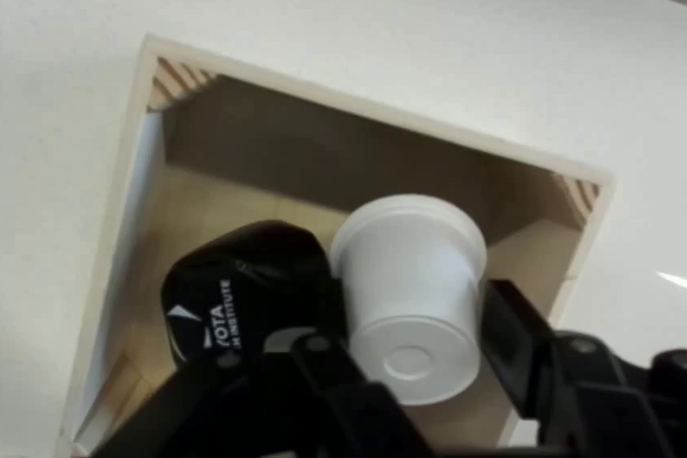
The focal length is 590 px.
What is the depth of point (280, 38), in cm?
20.7
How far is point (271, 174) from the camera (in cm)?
22.0
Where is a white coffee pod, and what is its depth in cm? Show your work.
Position in the image: (409, 246)
Edge pixels: (395, 196), (440, 401)
Apparent size = sqrt((440 - 395)**2 + (401 - 196)**2) = 210 px
Physical size ~ 6.1 cm
Depth = focal length * physical size / apparent size = 590 * 6.1 / 210 = 17.1 cm
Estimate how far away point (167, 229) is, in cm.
22.2
